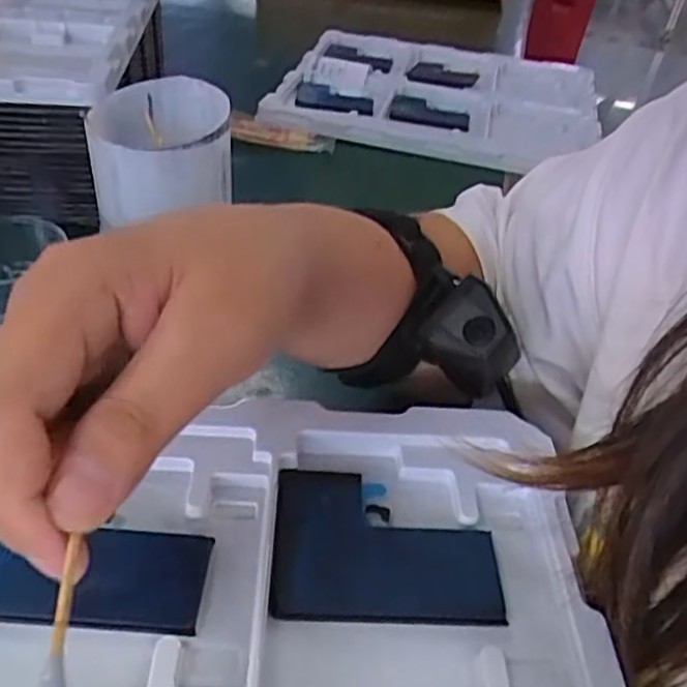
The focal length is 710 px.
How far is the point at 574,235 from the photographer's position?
0.28m

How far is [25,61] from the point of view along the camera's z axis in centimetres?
53.7

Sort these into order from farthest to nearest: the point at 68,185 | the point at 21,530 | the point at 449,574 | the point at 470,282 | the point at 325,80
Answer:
1. the point at 325,80
2. the point at 68,185
3. the point at 470,282
4. the point at 449,574
5. the point at 21,530

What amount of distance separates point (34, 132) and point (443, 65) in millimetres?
508

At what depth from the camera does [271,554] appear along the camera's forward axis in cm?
24.4

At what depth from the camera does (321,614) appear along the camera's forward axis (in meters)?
0.23

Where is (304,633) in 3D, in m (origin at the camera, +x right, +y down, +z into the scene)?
(-0.012, 0.093, 0.227)

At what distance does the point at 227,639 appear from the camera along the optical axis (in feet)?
0.73

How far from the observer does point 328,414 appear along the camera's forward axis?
0.29m

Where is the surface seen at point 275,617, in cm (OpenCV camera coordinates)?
(-2.2, 8.8, 22.9)

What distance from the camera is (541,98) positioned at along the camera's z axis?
2.509 ft

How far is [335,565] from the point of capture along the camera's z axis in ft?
0.80

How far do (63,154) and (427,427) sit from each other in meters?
0.32

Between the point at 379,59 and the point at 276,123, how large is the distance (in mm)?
226

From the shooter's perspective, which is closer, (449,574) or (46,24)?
(449,574)

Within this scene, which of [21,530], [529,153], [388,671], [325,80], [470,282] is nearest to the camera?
[21,530]

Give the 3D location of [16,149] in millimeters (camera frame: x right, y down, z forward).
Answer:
(-213, -126, 459)

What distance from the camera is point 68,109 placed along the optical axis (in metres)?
0.44

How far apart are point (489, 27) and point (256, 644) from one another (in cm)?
108.2

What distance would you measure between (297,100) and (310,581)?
0.56m

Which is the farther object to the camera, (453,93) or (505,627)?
(453,93)

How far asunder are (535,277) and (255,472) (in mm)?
142

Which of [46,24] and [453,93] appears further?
[453,93]
